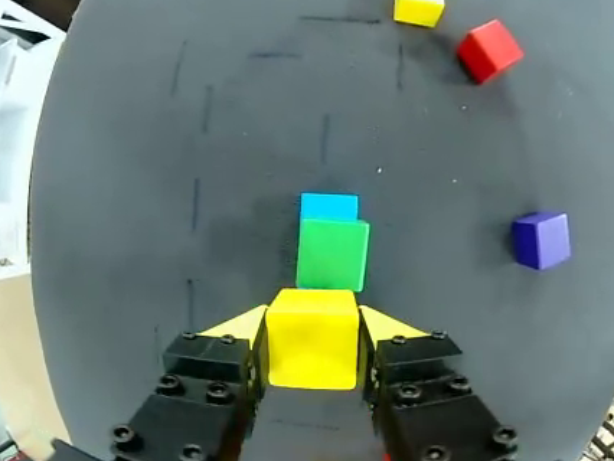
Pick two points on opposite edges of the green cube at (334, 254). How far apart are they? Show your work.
Physical size ≈ 2.9 cm
Opposite edges: (299, 252), (365, 256)
Size in the image = √((365 - 299)² + (256 - 252)²) = 66 px
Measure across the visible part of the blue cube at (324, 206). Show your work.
Physical size ≈ 3.0 cm
Opposite edges: (300, 206), (357, 207)
Size in the image = √((357 - 300)² + (207 - 206)²) = 57 px
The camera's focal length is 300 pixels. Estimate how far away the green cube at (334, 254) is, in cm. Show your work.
Depth = focal length × physical size / size in the image = 300 × 2.9 / 66 = 13.2 cm
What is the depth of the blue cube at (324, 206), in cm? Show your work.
Depth = focal length × physical size / size in the image = 300 × 3.0 / 57 = 15.8 cm
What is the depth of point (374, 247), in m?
0.185
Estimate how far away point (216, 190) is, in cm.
19.6
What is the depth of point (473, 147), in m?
0.181
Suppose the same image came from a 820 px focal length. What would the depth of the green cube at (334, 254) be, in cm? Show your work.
Depth = focal length × physical size / size in the image = 820 × 2.9 / 66 = 36.0 cm
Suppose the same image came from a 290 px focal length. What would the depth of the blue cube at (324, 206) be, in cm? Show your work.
Depth = focal length × physical size / size in the image = 290 × 3.0 / 57 = 15.3 cm
